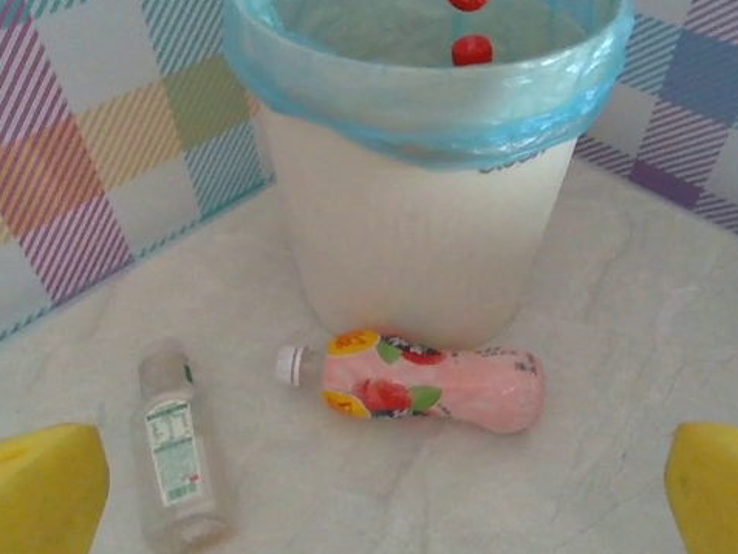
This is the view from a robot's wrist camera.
If the red cap at x=474, y=50 were picked up and set down at the white label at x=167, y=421, it would have traveled across the image to the left.
With respect to the pink bottle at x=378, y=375, the white label is positioned to the left in the frame.
The vertical direction in the picture that takes the white label to the red cap at x=474, y=50 is up.
Sliding the red cap at x=474, y=50 over to the pink bottle would move it in the image in this vertical direction: down.
